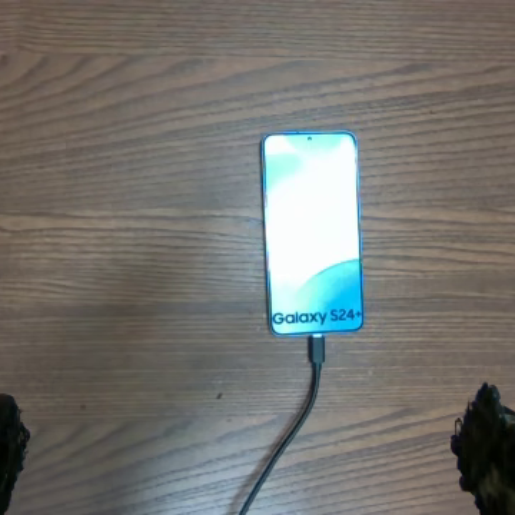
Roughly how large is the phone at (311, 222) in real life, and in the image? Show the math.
Actual size ~ 15.7 cm
Opposite edges: (308, 131), (316, 333)
Size in the image = sqrt((316 - 308)**2 + (333 - 131)**2) = 202 px
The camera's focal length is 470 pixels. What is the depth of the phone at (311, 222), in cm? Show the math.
Depth = focal length * actual size / size in the image = 470 * 15.7 / 202 = 36.5 cm
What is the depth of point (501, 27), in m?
0.39
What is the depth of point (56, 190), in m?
0.35
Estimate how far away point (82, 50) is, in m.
0.35
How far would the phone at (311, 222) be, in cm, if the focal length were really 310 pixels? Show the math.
Depth = focal length * actual size / size in the image = 310 * 15.7 / 202 = 24.1 cm
